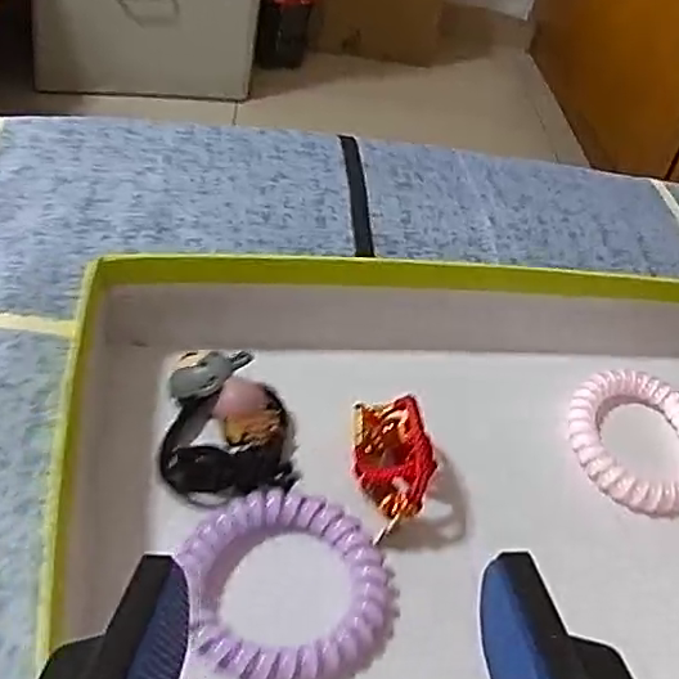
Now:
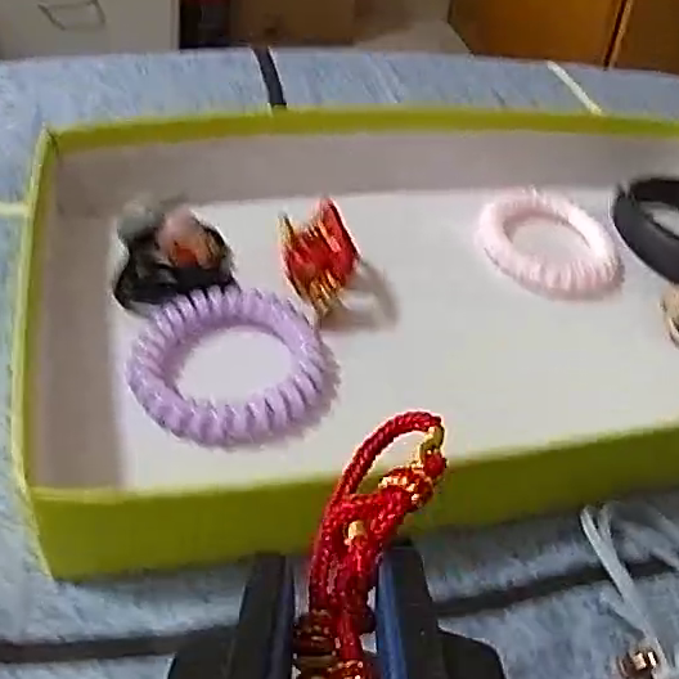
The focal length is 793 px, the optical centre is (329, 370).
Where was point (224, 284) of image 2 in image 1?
[283, 483]
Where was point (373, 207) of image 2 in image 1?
[455, 375]
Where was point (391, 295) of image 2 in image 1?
[464, 501]
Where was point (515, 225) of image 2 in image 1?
[606, 415]
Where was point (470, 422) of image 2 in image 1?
hidden
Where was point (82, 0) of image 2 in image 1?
out of view
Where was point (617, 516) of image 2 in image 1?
out of view
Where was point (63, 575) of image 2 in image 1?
out of view
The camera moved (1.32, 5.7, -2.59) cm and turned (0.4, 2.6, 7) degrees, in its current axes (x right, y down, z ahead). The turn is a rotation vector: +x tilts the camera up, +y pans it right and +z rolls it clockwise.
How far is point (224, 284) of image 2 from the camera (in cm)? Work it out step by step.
Same point in image 1: (283, 483)
Lens distortion: small
With the camera's turn undone = (283, 483) rotated by (-0.4, -2.6, -7) degrees = (261, 496)
Disparity in y = 496 - 284 = 212 px
Pixels from centre = 496 - 370 = 126 px
Depth = (focal length · move down - pixels from centre · move ahead) / disparity = (793 · 5.7 - 126 · (-2.59)) / 212 = (4520.1 - (-326.34)) / 212 = 4846.44 / 212 = 22.9 cm
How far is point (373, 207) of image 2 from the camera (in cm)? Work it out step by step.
Same point in image 1: (455, 375)
Lens distortion: small
With the camera's turn undone = (455, 375) rotated by (-0.4, -2.6, -7) degrees = (418, 367)
Disparity in y = 367 - 207 = 160 px
Pixels from centre = 367 - 370 = -3 px
Depth = (focal length · move down - pixels from centre · move ahead) / disparity = (793 · 5.7 - (-3) · (-2.59)) / 160 = (4520.1 - 7.77) / 160 = 4512.33 / 160 = 28.2 cm
